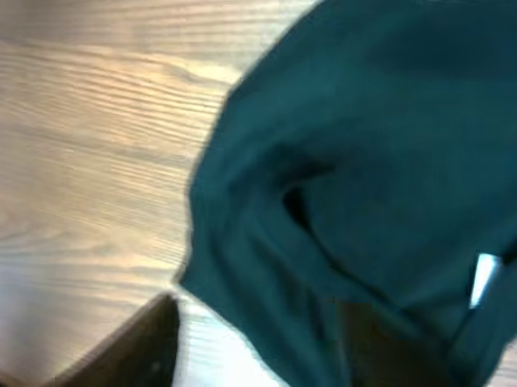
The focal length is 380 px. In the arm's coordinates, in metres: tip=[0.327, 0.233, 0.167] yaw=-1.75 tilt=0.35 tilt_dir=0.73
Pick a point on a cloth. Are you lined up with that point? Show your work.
Cloth: at (419, 147)
Going straight down, the gripper lands at: (331, 172)
Error right in the image ~ 0.055 m
Error up in the image ~ 0.020 m
Image right, in the arm's axes = (cos(yaw), sin(yaw)) = (cos(-1.75), sin(-1.75)) = (-0.178, -0.984)
Image up, in the arm's axes = (-sin(yaw), cos(yaw)) = (0.984, -0.178)
Move = error right * image right + error up * image up = 0.055 * (-0.178, -0.984) + 0.020 * (0.984, -0.178) = (0.010, -0.058) m
New position = tip + move = (0.327, 0.233) + (0.010, -0.058) = (0.337, 0.175) m
Distance to move = sqrt(0.010**2 + (-0.058)**2) = 0.059 m
Lined up (within 0.02 m)? 0.059 >= 0.02, so no
